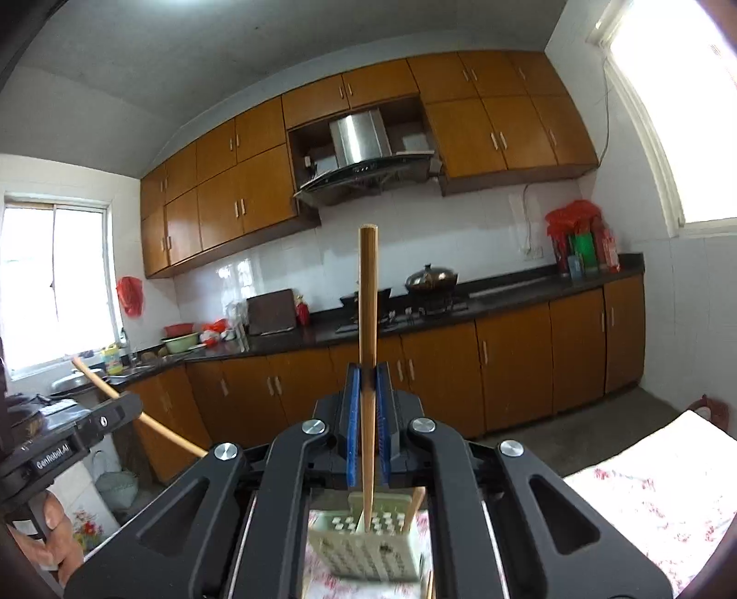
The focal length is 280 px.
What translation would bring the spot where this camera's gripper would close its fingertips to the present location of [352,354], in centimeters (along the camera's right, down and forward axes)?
(-8.0, 24.3, 130.7)

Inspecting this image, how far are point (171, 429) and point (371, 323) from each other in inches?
79.16

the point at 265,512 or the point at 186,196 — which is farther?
the point at 186,196

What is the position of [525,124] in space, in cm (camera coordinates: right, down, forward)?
(98.2, -109.2, 133.0)

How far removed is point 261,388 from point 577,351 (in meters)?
1.819

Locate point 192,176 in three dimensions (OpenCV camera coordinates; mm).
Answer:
(-1371, -960, 1759)

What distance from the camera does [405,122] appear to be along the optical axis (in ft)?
5.877

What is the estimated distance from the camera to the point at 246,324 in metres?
2.118

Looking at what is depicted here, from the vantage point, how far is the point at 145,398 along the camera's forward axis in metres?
1.276

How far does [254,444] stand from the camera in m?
1.628

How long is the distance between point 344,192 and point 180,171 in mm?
1427

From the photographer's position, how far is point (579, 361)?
3.996ft

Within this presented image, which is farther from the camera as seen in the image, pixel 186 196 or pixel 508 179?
pixel 186 196

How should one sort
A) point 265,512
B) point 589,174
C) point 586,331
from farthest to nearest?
point 589,174 > point 586,331 > point 265,512

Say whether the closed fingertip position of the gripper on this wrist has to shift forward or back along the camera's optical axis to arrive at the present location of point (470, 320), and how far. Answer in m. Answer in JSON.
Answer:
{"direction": "forward", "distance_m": 1.189}

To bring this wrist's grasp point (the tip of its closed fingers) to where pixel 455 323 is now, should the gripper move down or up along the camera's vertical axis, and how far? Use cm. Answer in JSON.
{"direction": "down", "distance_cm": 8.1}

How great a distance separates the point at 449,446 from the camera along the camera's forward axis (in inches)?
2.66

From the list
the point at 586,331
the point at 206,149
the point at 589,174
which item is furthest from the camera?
the point at 206,149

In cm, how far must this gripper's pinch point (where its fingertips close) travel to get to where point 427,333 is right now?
127.2

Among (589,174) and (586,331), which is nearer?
(586,331)

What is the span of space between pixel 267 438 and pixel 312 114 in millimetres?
2119

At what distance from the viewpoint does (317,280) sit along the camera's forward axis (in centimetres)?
204.3

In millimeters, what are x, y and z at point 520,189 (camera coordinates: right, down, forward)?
(1094, -790, 1721)

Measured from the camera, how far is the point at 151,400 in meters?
1.319

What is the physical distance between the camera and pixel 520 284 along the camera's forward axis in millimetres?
1705

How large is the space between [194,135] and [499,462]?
9.005 feet

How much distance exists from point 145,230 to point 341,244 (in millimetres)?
1798
